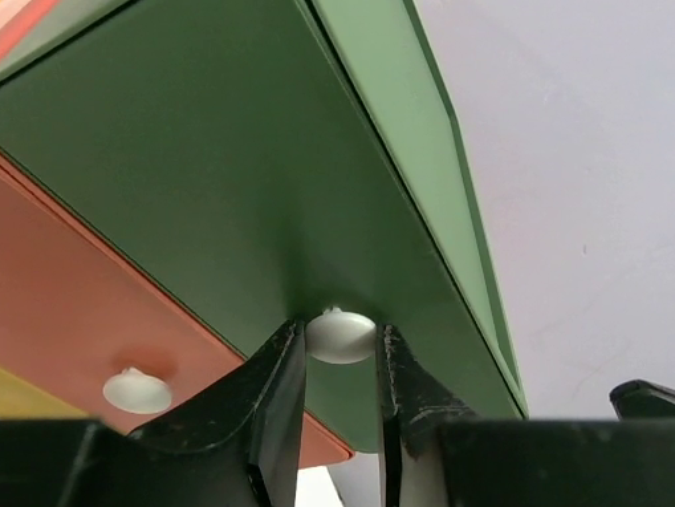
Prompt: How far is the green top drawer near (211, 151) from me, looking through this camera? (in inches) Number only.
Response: 4.3

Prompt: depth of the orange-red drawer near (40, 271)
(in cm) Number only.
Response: 13.5

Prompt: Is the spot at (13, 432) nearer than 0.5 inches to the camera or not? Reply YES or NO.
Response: NO

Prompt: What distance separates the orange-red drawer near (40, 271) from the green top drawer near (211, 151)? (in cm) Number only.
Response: 6.2

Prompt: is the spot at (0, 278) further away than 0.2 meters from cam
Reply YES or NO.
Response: NO

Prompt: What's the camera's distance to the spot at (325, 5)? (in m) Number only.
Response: 0.091

